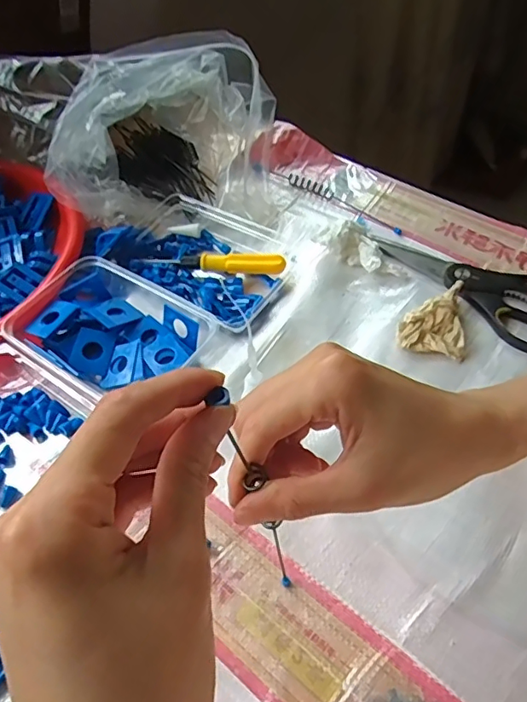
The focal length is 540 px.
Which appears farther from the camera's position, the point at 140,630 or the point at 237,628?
the point at 237,628

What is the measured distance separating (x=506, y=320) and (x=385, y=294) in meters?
0.108

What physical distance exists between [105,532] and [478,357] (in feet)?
1.250

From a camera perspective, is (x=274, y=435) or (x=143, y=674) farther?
(x=274, y=435)

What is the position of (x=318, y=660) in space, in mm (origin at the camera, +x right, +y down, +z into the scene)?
(33, 186, 326)

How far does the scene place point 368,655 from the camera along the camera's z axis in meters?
0.327

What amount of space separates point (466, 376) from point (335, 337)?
0.114 m

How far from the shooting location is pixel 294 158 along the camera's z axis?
2.154 ft

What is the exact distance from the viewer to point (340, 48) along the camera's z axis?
1480mm

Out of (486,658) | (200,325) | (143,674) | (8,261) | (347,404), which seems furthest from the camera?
(8,261)

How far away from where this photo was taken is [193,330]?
0.481 m

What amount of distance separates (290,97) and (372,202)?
125.1cm

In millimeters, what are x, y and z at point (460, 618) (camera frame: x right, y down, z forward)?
(122, 166, 336)

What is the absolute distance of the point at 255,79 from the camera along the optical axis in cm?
59.1

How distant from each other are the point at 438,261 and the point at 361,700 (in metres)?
0.377

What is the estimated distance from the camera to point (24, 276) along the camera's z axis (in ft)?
1.745

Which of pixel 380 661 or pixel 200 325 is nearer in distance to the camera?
pixel 380 661

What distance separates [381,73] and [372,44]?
0.324 ft

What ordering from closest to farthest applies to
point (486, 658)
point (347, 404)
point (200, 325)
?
point (347, 404)
point (486, 658)
point (200, 325)

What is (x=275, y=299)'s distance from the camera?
51.3 centimetres

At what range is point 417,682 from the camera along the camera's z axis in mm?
316

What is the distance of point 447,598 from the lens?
34.3cm

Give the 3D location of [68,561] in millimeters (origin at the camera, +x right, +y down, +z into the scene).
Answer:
(-51, 55, 143)
